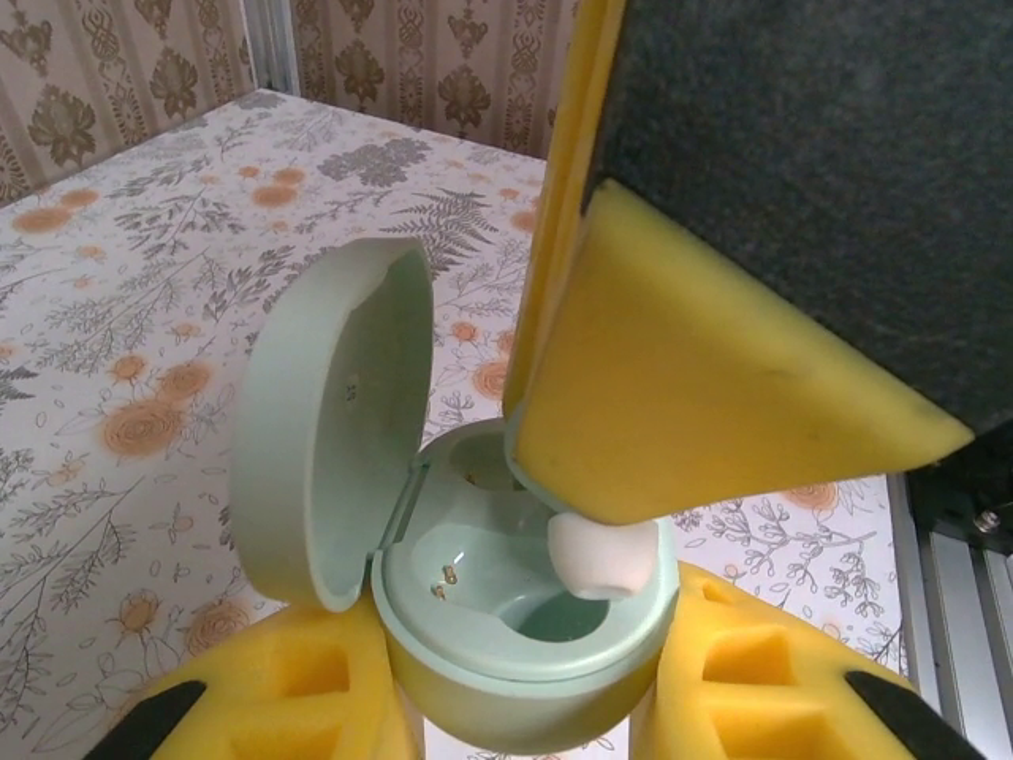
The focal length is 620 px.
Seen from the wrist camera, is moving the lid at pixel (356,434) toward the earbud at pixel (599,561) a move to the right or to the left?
right

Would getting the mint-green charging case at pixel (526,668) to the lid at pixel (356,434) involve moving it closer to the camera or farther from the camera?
farther

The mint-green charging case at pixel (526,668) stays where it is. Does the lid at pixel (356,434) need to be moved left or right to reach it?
right

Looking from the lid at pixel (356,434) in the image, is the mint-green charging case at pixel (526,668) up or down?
down

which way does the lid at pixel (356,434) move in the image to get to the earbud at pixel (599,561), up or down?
down

